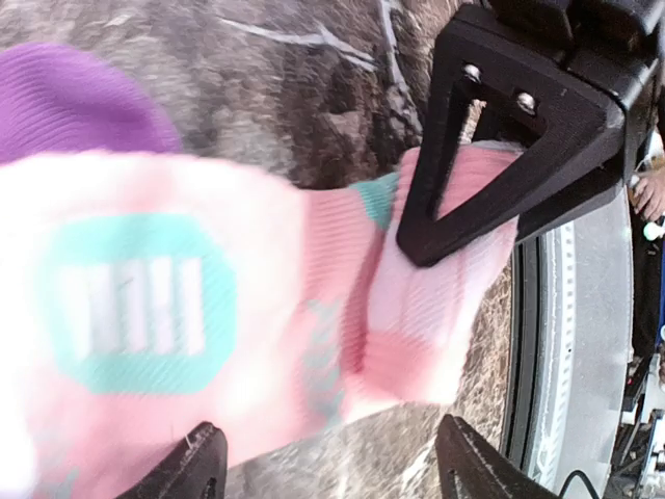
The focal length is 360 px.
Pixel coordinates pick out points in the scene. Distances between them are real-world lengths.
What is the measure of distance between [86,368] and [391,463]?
0.13 meters

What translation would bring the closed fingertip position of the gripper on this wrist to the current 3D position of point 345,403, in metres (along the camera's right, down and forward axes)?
(0.005, -0.001, 0.023)

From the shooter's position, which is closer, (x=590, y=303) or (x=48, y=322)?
(x=48, y=322)

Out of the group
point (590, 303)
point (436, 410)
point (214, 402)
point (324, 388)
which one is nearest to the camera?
point (214, 402)

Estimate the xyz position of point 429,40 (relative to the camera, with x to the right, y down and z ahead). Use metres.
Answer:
(0.060, -0.120, 0.172)

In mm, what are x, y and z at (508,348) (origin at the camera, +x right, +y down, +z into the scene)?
(112, 59, 192)

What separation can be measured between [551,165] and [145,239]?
10.2 centimetres

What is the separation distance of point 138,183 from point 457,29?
102mm

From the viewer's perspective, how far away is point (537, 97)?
0.08 metres

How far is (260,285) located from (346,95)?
85 mm

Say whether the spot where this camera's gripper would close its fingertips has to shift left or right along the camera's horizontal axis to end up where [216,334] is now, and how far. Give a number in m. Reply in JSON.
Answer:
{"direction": "left", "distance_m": 0.031}

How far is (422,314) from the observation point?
0.10m

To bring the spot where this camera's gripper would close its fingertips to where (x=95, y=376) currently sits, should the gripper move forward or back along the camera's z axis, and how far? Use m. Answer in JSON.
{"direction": "back", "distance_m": 0.021}

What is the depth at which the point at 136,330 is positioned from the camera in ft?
0.25

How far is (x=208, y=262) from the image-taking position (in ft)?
0.29

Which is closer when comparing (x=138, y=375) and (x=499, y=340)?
(x=138, y=375)

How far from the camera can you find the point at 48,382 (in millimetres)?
63

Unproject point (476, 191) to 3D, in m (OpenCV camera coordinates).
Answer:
(0.048, -0.018, 0.103)

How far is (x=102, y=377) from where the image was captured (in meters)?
0.07

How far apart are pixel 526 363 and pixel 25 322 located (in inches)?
10.11

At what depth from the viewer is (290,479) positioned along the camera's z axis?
4.29 inches

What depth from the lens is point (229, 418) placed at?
9.4 centimetres

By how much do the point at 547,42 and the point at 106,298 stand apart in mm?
133

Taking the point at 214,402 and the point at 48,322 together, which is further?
the point at 214,402

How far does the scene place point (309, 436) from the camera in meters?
0.11

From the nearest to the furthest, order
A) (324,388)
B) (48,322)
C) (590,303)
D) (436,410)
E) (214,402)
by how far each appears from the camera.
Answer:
1. (48,322)
2. (214,402)
3. (324,388)
4. (436,410)
5. (590,303)

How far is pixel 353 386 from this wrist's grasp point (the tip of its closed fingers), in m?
0.03
